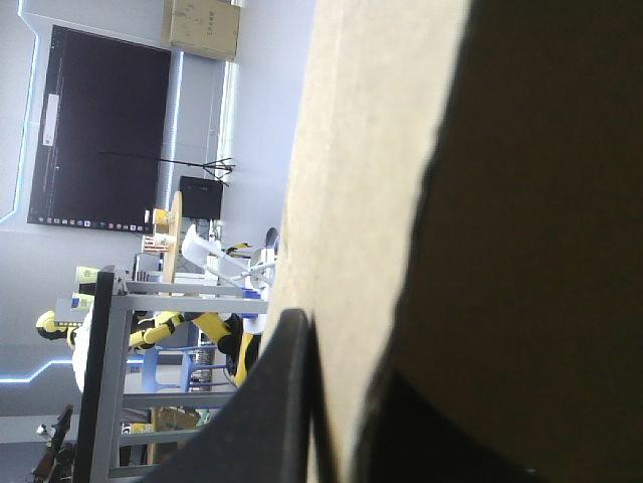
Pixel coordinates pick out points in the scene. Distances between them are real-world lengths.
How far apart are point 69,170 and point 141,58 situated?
3.527ft

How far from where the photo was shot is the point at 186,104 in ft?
14.061

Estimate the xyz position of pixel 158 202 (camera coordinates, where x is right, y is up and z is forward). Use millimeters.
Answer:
(-1349, 118, 4221)

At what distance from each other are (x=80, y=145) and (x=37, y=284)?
1.142 meters

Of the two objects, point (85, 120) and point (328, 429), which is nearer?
point (328, 429)

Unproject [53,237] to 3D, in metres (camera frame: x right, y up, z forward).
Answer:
(-2.082, -0.168, 3.960)

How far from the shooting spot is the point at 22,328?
3916 mm

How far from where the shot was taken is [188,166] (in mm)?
4291

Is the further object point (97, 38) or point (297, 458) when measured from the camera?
point (97, 38)

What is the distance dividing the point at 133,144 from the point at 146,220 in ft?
2.106

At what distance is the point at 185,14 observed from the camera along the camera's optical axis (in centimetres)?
391.1

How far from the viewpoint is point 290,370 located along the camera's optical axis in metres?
0.088

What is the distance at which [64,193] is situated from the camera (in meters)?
3.964

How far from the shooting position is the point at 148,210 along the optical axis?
4.199 meters

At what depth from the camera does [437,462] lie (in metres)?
0.061

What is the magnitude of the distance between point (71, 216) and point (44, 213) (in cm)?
19.0

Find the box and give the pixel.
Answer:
[352, 151]
